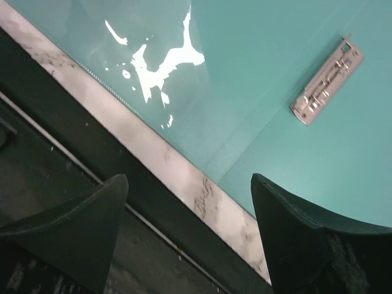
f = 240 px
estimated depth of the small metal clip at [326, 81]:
24.3 centimeters
